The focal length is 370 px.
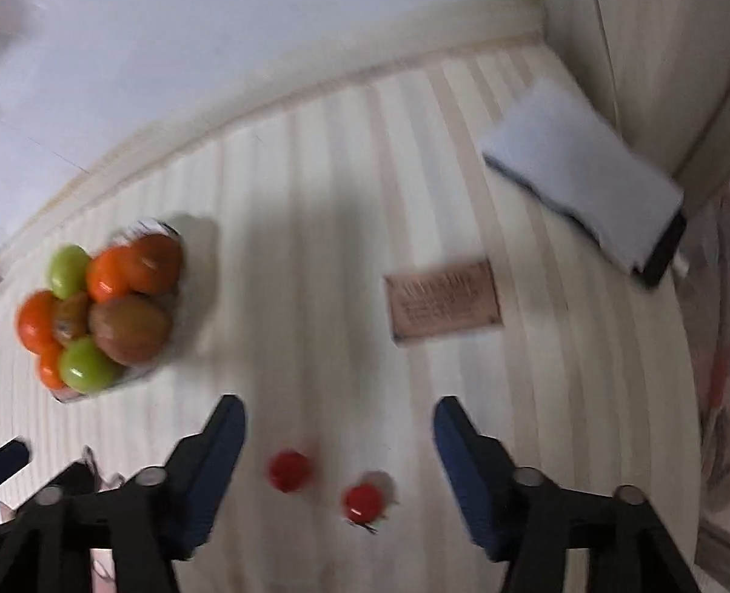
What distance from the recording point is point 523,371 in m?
0.22

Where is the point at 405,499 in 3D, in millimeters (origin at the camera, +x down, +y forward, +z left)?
(135, 222, -29)

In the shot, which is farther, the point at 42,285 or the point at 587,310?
the point at 42,285

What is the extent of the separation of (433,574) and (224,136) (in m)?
0.44

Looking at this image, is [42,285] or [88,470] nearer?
[88,470]

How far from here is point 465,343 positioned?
0.24 m

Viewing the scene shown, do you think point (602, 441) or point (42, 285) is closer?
point (602, 441)

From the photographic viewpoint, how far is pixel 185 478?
70mm

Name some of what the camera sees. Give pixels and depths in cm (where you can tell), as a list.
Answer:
- striped tablecloth [341, 197]: 29.3 cm
- brown card [442, 299]: 25.1 cm
- folded pale cloth [580, 161]: 22.5 cm
- fruit bowl [140, 371]

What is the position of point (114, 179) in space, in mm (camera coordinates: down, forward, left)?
(-153, 384, 316)

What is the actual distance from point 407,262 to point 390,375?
7.9 centimetres

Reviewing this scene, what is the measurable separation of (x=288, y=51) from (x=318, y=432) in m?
0.33

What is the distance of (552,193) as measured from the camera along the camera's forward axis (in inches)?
9.02

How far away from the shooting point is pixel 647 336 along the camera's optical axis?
202 mm

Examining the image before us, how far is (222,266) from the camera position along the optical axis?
0.31 m

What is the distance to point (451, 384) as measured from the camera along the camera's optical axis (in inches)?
9.24

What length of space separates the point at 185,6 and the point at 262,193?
18.9cm

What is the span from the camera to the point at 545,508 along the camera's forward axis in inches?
2.44
